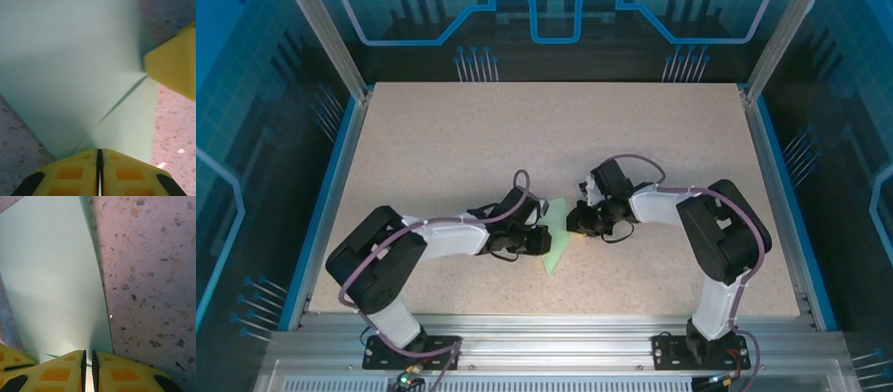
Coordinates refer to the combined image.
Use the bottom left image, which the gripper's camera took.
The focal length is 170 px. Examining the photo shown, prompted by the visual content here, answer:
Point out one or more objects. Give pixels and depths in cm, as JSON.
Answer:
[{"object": "paper", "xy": [49, 270], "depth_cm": 9.9}]

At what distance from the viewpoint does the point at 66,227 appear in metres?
0.082

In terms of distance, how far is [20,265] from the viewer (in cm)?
11.7

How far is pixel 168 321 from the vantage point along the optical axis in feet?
0.212

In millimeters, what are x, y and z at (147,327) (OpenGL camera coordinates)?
(21, -14, -70)

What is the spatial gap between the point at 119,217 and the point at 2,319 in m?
0.157

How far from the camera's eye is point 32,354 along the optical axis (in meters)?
0.142

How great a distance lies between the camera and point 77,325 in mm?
96

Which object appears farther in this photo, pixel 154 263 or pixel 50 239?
pixel 50 239

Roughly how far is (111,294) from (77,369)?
3.6 centimetres

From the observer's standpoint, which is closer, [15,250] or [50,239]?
[50,239]

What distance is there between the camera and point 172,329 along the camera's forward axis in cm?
6.4

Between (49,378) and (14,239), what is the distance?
95 mm

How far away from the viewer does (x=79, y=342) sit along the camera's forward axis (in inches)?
3.90

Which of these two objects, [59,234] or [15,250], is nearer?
[59,234]

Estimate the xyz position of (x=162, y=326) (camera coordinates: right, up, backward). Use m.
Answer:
(0.025, -0.013, -0.066)

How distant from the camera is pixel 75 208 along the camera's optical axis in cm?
7.6

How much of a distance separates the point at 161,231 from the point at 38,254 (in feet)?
0.238
